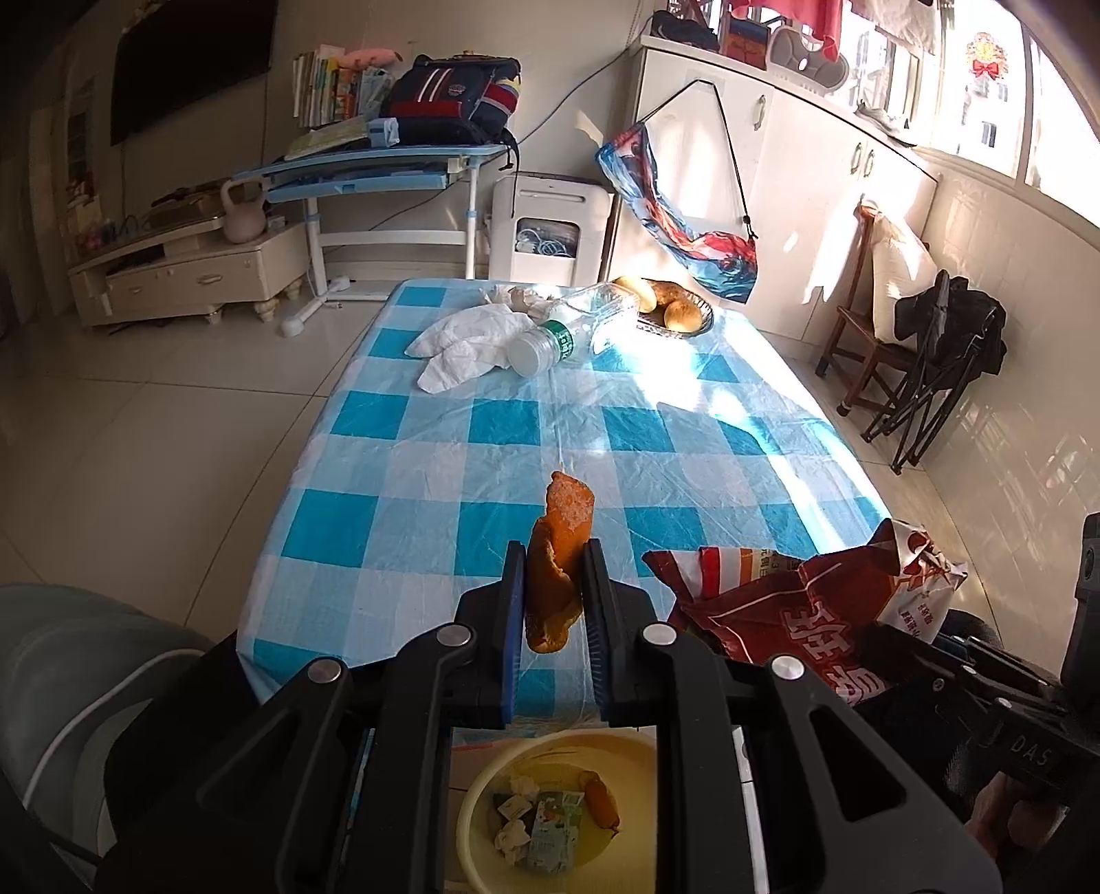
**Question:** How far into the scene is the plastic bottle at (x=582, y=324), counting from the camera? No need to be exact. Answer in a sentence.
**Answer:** I'd estimate 15 inches.

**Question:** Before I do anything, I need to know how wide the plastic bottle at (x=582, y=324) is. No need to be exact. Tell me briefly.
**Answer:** Something like 2 inches.

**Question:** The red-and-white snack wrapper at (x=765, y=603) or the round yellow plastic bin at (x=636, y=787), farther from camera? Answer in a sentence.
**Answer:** I think the round yellow plastic bin.

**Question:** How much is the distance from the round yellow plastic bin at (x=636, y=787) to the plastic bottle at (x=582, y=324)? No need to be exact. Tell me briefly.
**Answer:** Just about 20 inches.

